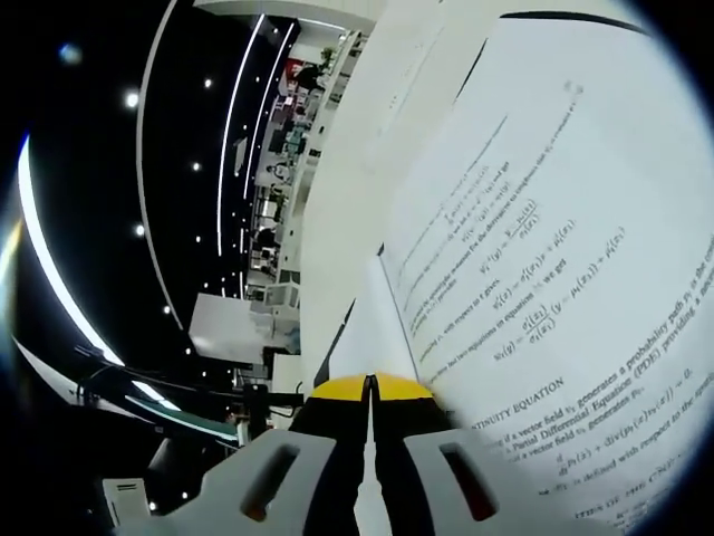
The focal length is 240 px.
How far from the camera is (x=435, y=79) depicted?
0.474 feet

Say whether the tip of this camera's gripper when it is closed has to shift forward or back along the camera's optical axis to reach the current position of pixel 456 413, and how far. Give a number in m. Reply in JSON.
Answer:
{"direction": "back", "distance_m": 0.041}

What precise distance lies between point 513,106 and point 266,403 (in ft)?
1.898

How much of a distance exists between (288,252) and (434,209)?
2585 millimetres

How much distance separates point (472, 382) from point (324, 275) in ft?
1.156

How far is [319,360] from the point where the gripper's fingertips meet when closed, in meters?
0.275

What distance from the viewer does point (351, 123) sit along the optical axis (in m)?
0.406

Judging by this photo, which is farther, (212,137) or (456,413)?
(212,137)

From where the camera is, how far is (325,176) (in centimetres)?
60.0

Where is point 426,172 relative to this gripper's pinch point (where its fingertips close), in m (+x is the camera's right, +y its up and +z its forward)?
(0.035, 0.127, 0.013)

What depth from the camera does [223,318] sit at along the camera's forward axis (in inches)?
149.11

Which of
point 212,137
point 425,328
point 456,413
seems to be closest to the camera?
point 456,413

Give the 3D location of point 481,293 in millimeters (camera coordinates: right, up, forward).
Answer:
(47, -8, 89)

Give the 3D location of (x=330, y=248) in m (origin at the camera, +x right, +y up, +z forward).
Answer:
(-0.060, 0.042, 0.390)

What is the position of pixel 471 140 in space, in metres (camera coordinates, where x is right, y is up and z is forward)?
(0.053, 0.068, 0.098)

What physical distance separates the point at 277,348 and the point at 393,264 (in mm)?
4348

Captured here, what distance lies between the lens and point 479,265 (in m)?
0.091

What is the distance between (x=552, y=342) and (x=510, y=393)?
1.00 inches

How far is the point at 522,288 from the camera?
0.071 m

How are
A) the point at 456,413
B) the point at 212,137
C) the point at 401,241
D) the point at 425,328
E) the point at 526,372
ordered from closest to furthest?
the point at 526,372
the point at 456,413
the point at 425,328
the point at 401,241
the point at 212,137

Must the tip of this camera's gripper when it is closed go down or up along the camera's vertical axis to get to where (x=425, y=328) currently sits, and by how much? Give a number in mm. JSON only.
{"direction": "up", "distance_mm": 33}

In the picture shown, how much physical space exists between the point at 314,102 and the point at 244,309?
3906 mm

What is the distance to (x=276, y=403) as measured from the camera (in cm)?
45.5

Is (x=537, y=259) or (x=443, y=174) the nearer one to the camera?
(x=537, y=259)

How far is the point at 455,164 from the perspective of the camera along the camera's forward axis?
10.9 cm

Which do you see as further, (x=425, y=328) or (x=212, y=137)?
(x=212, y=137)

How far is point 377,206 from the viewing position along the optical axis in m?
0.228
